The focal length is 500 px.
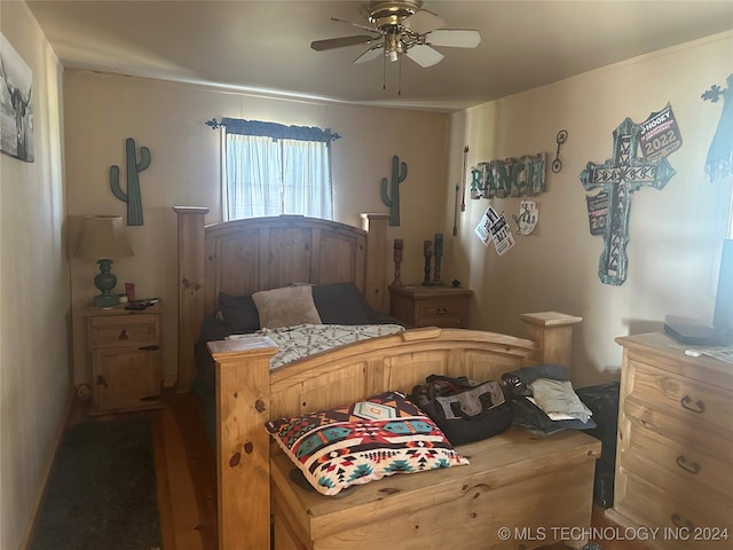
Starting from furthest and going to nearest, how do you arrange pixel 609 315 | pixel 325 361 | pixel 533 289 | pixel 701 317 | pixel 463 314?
1. pixel 463 314
2. pixel 533 289
3. pixel 609 315
4. pixel 701 317
5. pixel 325 361

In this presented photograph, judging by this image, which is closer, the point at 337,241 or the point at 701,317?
the point at 701,317

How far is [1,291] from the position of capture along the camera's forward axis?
1.85 meters

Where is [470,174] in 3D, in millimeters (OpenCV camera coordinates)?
(914, -883, 4449)

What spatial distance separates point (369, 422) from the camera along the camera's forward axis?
1882 millimetres

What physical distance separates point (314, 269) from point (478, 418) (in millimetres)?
2363

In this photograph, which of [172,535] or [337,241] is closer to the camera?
[172,535]

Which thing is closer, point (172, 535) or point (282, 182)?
point (172, 535)

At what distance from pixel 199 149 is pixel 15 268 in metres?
2.10

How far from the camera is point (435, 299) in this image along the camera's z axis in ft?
14.1

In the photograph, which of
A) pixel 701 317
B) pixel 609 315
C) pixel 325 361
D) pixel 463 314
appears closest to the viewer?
pixel 325 361

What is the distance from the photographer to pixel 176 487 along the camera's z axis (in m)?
2.58

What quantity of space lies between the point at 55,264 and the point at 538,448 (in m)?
2.92

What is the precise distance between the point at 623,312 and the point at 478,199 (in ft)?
5.45

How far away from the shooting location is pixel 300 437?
5.83 ft

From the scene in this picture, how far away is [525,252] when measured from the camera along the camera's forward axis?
12.5 feet

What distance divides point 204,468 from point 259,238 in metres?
1.80

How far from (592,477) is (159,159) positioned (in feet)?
11.5

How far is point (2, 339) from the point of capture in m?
1.85

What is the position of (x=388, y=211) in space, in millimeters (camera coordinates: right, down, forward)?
(206, -586, 4652)

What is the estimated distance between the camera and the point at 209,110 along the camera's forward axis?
3920 mm

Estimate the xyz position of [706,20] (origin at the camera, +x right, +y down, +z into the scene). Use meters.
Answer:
(1.58, -1.19, 2.36)

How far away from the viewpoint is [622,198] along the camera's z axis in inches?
119
